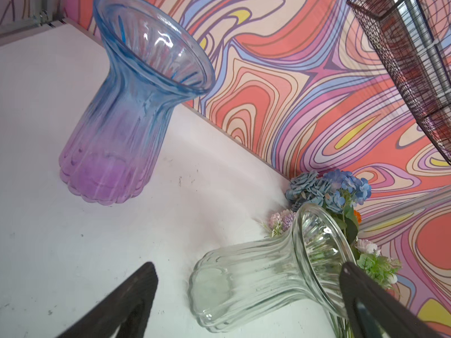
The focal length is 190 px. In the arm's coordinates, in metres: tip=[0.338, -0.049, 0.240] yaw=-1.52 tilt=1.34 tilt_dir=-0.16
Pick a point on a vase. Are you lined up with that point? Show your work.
Vase: at (108, 171)
Spot straight below the gripper: (114, 327)
Error right in the image: about -0.083 m
Error up in the image: about 0.118 m
Image right, in the arm's axes = (cos(yaw), sin(yaw)) = (cos(-1.52), sin(-1.52)) = (0.051, -0.999)
Image up, in the arm's axes = (-sin(yaw), cos(yaw)) = (0.999, 0.051)
Move = error right * image right + error up * image up = -0.083 * (0.051, -0.999) + 0.118 * (0.999, 0.051) = (0.114, 0.089) m
Target = tip + move = (0.338, -0.049) + (0.114, 0.089) = (0.452, 0.040) m
Length of the move = sqrt(0.114^2 + 0.089^2) = 0.145 m
Lined up (within 0.02 m)? 0.145 >= 0.02, so no
